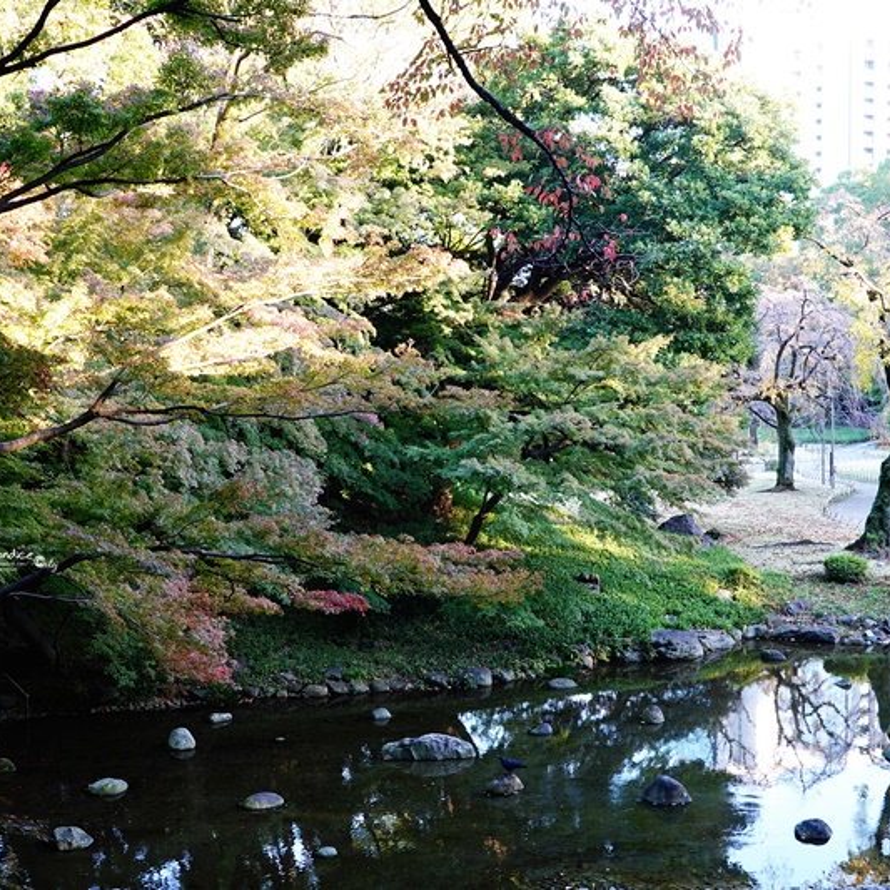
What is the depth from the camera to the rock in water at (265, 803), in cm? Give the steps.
Edge pixels: (242, 806), (283, 797)
Physical size across the view ≈ 31.8 cm
Size in pixels = √((283 - 242)² + (806 - 797)²) = 42 px
Focal length ≈ 930 px
Depth = focal length · physical size / size in pixels = 930 · 31.8 / 42 = 704.1 cm
